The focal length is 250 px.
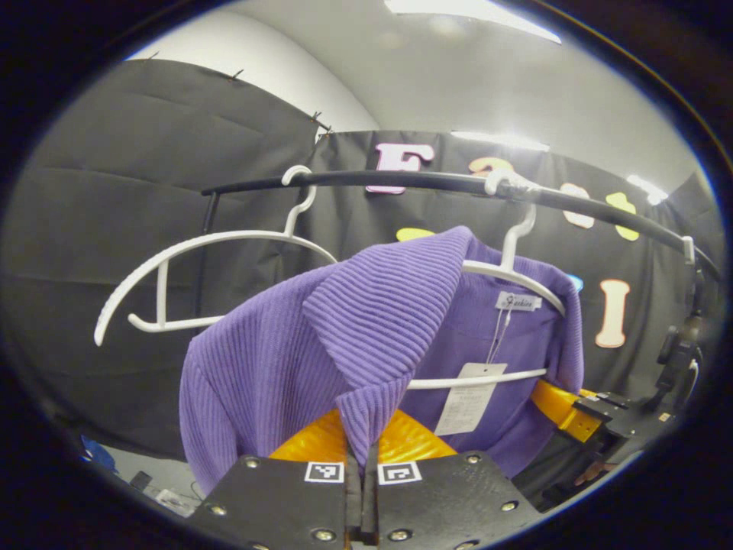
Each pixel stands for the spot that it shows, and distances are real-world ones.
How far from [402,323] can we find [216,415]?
13.1cm

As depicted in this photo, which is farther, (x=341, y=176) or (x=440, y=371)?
(x=341, y=176)

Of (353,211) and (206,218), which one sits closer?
(206,218)

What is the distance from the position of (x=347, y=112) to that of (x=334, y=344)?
95.26 inches

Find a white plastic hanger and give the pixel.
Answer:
(510, 275)

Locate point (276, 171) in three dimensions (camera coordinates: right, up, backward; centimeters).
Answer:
(-42.8, 56.9, -102.1)

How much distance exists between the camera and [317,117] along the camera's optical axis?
1.219 metres

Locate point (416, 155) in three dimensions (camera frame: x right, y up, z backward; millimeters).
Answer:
(244, 646, -1020)

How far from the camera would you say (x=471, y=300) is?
0.172 metres

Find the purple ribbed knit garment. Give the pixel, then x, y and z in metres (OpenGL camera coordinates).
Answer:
(324, 344), at (-0.020, -0.037, -0.109)

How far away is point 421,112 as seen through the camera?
2.132m

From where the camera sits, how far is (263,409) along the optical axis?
0.366 ft

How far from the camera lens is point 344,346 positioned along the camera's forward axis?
10.6 centimetres

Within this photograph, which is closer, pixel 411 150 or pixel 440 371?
pixel 440 371

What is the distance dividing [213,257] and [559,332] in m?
1.023

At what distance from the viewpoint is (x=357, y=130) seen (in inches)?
78.02

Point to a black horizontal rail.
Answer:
[400,180]

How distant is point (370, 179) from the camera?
0.235 m

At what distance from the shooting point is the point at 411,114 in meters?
2.204

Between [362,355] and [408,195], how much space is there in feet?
3.346
